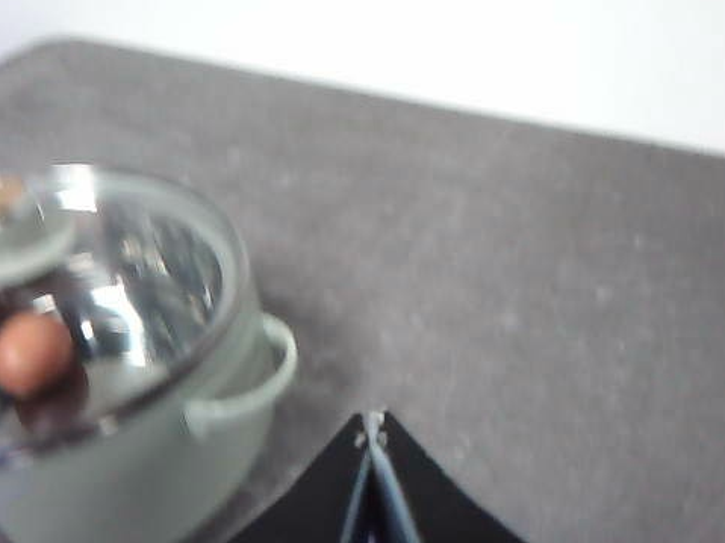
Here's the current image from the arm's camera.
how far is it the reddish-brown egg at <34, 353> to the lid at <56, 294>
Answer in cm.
6.2 cm
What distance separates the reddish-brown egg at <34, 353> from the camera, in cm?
40.4 cm
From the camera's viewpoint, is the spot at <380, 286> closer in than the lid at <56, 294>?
no
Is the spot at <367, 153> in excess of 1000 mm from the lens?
no
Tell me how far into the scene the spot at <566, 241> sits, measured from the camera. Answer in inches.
24.0 in
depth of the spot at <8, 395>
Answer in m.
0.431 m
